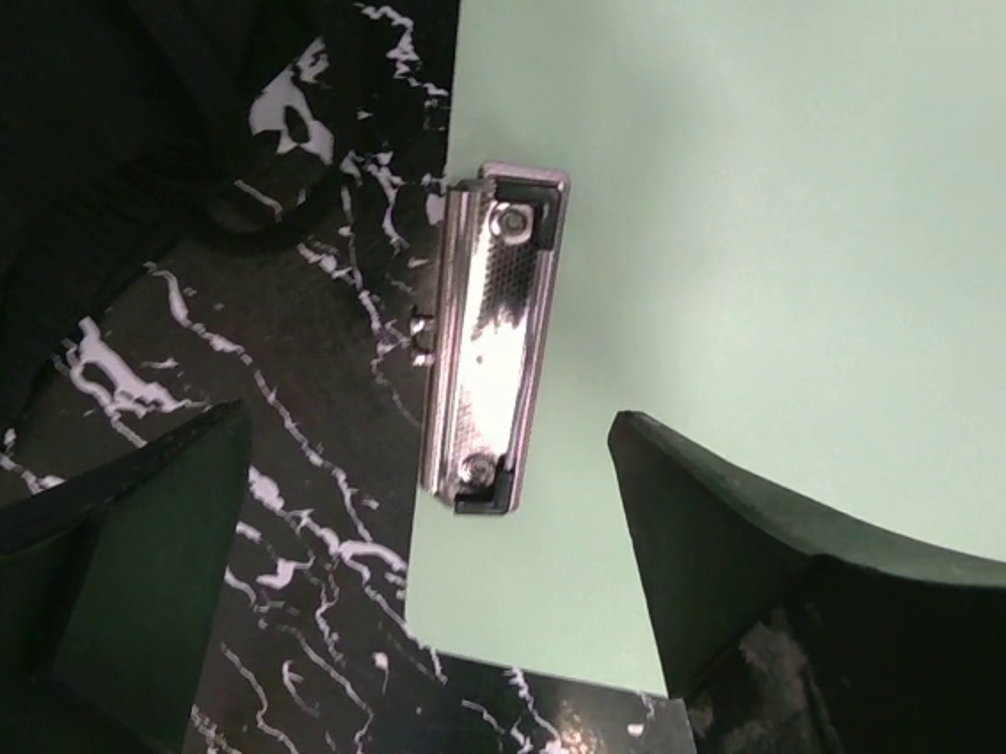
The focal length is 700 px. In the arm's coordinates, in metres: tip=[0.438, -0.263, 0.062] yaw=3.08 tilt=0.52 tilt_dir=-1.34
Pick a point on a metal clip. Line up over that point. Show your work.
Metal clip: at (482, 344)
Where the gripper would land: (457, 362)
Offset right in the picture: about 0.007 m
Offset up in the picture: about 0.006 m
Picture right, in the arm's axes = (cos(yaw), sin(yaw)) = (cos(3.08), sin(3.08)) = (-0.998, 0.062)
Picture up, in the arm's axes = (-sin(yaw), cos(yaw)) = (-0.062, -0.998)
Move = offset right * picture right + offset up * picture up = 0.007 * (-0.998, 0.062) + 0.006 * (-0.062, -0.998) = (-0.007, -0.006) m
Target = tip + move = (0.438, -0.263) + (-0.007, -0.006) = (0.431, -0.269) m
Length of the move = sqrt((-0.007)^2 + (-0.006)^2) = 0.009 m
Already lined up (within 0.02 m)? 0.009 < 0.02, so yes
